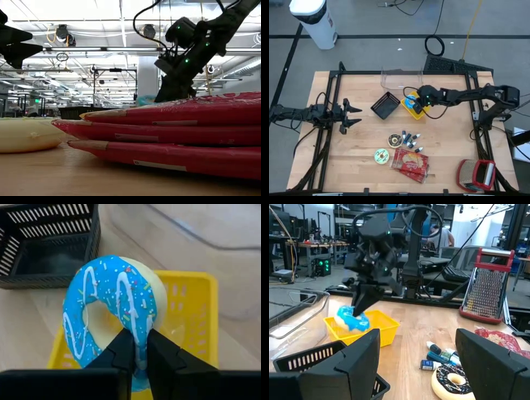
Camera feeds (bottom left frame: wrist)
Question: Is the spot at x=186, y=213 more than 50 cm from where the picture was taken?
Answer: nope

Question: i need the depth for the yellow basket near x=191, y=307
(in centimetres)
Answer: 14.5 cm

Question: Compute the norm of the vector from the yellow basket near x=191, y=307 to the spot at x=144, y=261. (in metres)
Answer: 0.088 m

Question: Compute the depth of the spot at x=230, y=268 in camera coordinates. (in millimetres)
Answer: 188 mm

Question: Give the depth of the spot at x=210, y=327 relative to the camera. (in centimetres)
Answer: 11.7 cm

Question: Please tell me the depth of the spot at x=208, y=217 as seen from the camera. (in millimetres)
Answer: 217 mm

